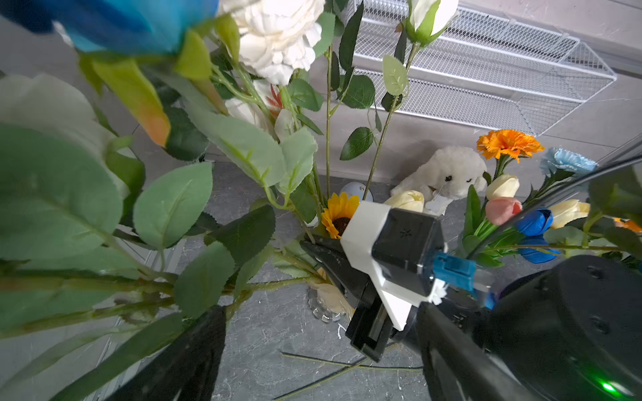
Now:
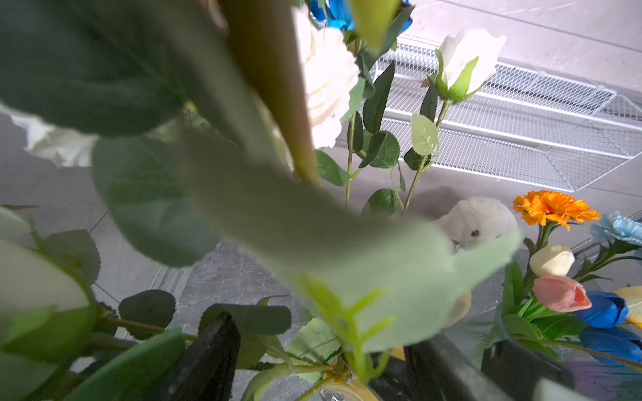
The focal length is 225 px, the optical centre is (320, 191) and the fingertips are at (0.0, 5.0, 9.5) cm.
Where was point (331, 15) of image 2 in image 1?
out of view
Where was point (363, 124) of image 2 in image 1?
[339, 63]
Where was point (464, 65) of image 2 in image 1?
[429, 7]
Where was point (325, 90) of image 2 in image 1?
[297, 14]
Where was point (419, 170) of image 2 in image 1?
[392, 109]
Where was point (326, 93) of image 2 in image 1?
[297, 16]
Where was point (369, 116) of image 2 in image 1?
[344, 54]
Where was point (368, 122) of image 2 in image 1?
[344, 60]
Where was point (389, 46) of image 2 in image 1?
out of view
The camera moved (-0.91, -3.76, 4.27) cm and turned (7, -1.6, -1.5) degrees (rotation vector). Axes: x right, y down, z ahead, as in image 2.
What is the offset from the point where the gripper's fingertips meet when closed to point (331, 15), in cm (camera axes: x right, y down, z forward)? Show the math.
In image 1: out of view, so can't triangulate
Estimated depth: about 15.3 cm
Right of the camera: about 0.8 cm
Down from the camera: about -11.2 cm
From the fingertips = (right, down, depth) - fingertips = (0.8, -11.2, 15.3) - (0.0, 5.0, 9.5) = (0.8, -16.2, 5.8) cm
Between the fingers? no
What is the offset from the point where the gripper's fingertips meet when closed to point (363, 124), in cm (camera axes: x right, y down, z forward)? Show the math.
In image 1: (339, 63)
Lens distortion: small, but non-square pixels can throw off triangulation
Estimated depth: about 19.6 cm
Right of the camera: about 3.8 cm
Down from the camera: about -5.5 cm
From the fingertips = (right, down, depth) - fingertips = (3.8, -5.5, 19.6) - (0.0, 5.0, 9.5) = (3.8, -10.5, 10.1) cm
Between the fingers? no
